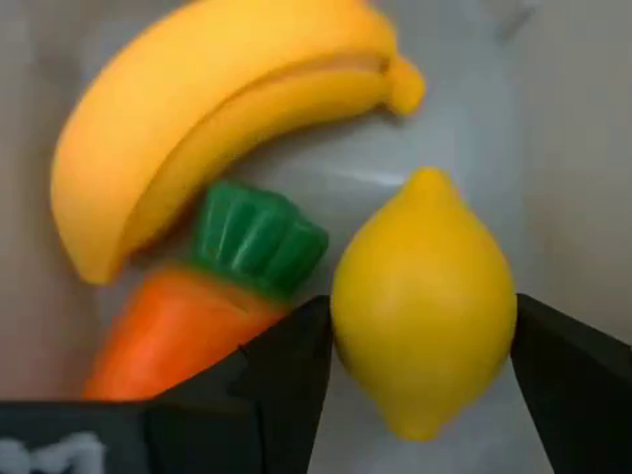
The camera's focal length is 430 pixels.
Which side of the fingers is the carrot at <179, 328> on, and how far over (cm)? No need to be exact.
For the carrot at <179, 328>: 5cm to the left.
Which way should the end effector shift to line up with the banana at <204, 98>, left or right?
Left.
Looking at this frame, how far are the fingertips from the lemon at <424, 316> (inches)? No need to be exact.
Distance is 1in.
